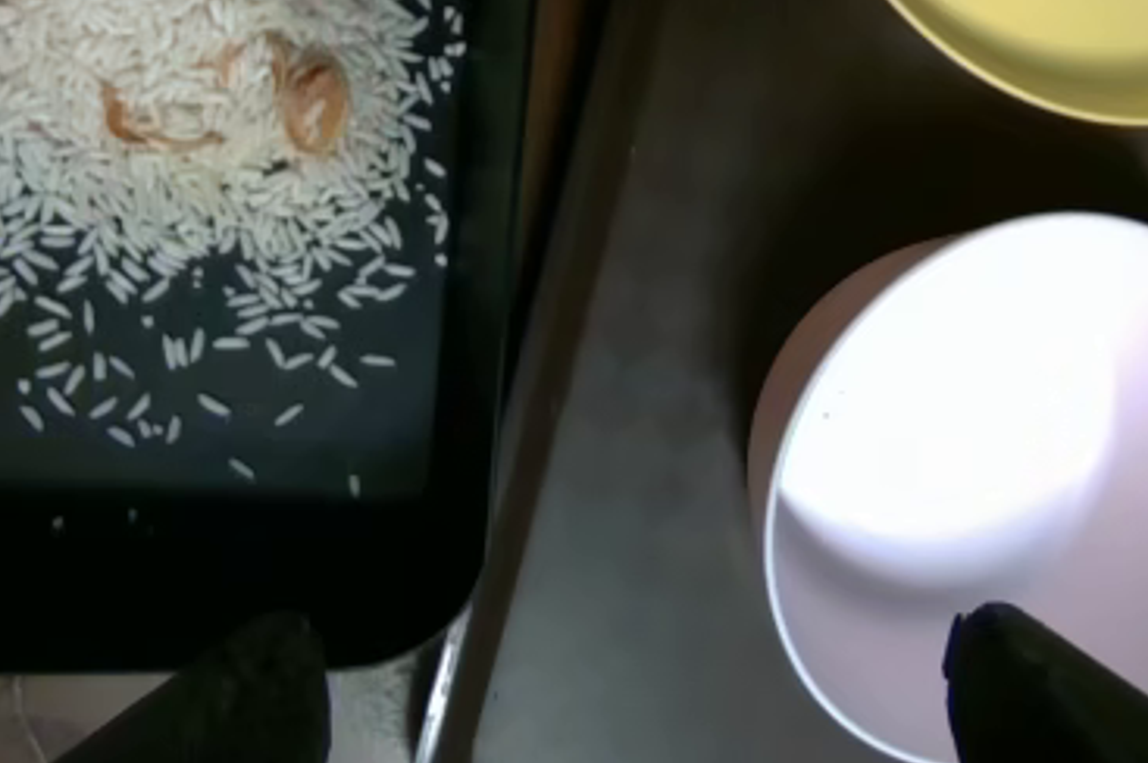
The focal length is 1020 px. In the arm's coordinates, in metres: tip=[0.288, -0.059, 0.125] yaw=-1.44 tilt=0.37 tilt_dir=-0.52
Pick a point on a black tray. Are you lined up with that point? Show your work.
Black tray: at (104, 551)
Spot straight below the gripper: (499, 388)
Offset right in the picture ≈ -0.079 m
Offset up in the picture ≈ -0.037 m
Picture right, in the arm's axes = (cos(yaw), sin(yaw)) = (cos(-1.44), sin(-1.44)) = (0.130, -0.991)
Picture up, in the arm's axes = (-sin(yaw), cos(yaw)) = (0.991, 0.130)
Move = offset right · picture right + offset up · picture up = -0.079 · (0.130, -0.991) + (-0.037) · (0.991, 0.130) = (-0.047, 0.073) m
Target = tip + move = (0.288, -0.059) + (-0.047, 0.073) = (0.241, 0.014) m
Length of the move = √((-0.047)² + 0.073²) = 0.087 m
Lined up (within 0.02 m)? 0.087 ≥ 0.02, so no
